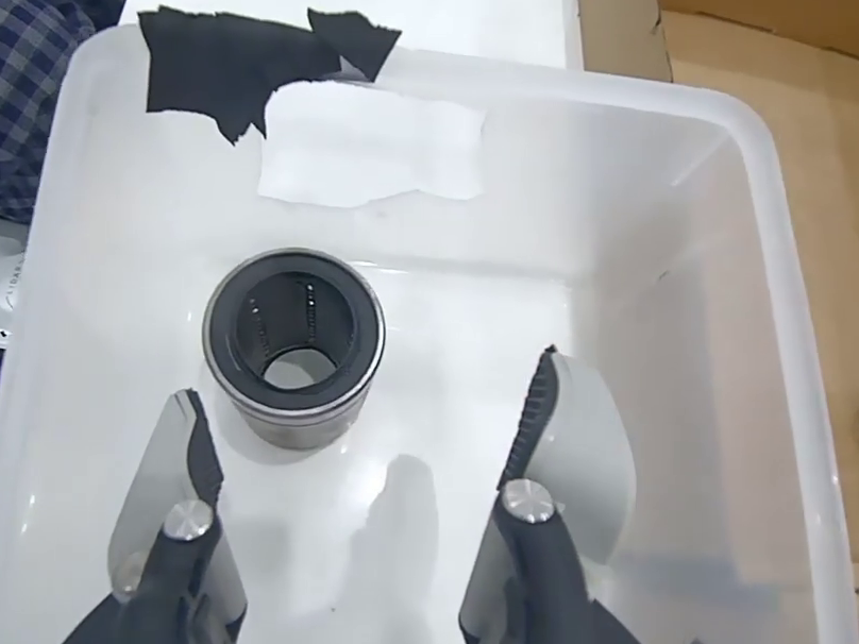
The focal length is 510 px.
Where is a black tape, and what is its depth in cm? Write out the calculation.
Position in the image: (223, 63)
Edges: (149, 74), (372, 80)
Size in the image = √((372 − 149)² + (80 − 74)²) = 223 px
Actual size ≈ 6.1 cm
Distance from the camera = focal length × actual size / size in the image = 510 × 6.1 / 223 = 14.0 cm
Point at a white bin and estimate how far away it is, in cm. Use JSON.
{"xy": [780, 270], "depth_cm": 13.0}
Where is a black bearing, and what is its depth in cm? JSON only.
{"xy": [291, 349], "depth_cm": 20.3}
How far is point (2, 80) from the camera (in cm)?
34.2
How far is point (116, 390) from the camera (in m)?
0.17
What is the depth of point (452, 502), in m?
0.21
